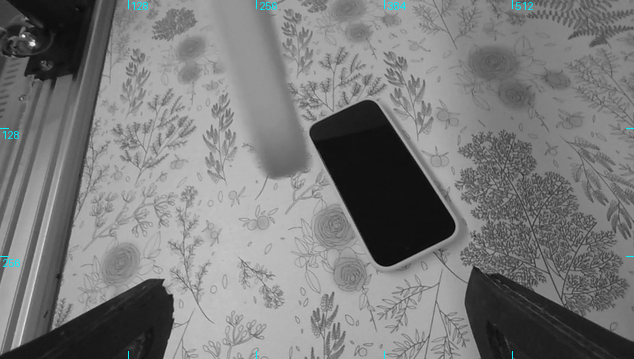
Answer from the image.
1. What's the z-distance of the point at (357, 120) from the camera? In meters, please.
0.296
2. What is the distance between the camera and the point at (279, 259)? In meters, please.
0.271
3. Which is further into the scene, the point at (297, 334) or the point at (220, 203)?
point at (220, 203)
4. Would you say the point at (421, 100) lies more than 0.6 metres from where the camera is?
no
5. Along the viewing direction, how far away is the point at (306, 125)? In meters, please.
0.318
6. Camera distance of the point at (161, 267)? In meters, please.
0.287
